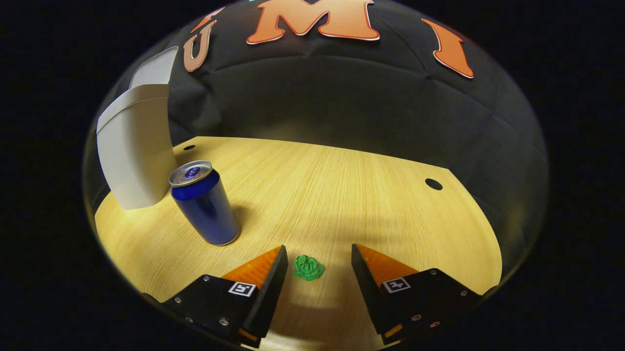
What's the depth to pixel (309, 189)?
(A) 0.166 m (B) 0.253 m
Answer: B
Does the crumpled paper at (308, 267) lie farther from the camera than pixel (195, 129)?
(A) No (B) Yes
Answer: A
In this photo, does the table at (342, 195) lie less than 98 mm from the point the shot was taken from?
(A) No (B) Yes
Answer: A
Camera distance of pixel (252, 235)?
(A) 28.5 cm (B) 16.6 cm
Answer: B
